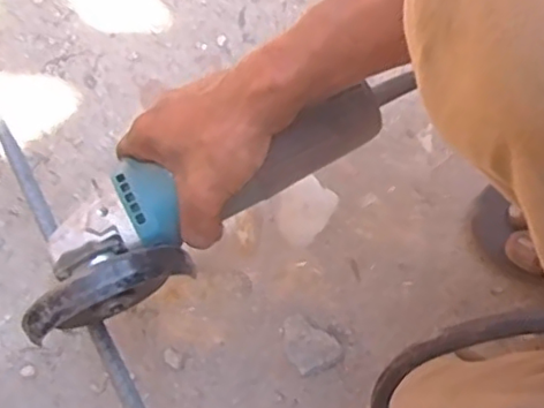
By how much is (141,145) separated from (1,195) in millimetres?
236

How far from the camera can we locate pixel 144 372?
1.879 ft

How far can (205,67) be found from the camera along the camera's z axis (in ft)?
2.200

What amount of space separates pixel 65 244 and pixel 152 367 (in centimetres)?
16.8

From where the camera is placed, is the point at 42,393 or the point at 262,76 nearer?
the point at 262,76

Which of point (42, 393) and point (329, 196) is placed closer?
point (42, 393)

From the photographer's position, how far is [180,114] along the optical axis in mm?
432

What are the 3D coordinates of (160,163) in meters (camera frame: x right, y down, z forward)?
(-0.073, -0.027, 0.454)

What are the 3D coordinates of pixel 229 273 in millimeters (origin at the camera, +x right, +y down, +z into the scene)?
(-37, 62, 607)

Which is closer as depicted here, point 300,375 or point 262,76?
point 262,76

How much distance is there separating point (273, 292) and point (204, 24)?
0.275 m

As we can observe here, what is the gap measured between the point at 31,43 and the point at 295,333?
37.8 centimetres

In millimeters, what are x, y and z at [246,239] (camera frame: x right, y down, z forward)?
(-23, 32, 619)

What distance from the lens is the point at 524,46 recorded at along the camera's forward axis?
0.159 metres

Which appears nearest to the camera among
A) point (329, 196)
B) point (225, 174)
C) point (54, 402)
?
point (225, 174)

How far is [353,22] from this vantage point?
372 millimetres

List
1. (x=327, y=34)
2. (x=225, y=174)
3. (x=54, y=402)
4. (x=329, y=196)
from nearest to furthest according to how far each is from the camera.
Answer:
(x=327, y=34), (x=225, y=174), (x=54, y=402), (x=329, y=196)

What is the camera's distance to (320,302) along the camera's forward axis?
0.597 meters

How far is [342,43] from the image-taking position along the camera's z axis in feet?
1.238

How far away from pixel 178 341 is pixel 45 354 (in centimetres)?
11.0

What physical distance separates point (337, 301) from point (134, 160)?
0.758 ft

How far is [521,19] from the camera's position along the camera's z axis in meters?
0.159

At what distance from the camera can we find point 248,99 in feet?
1.310
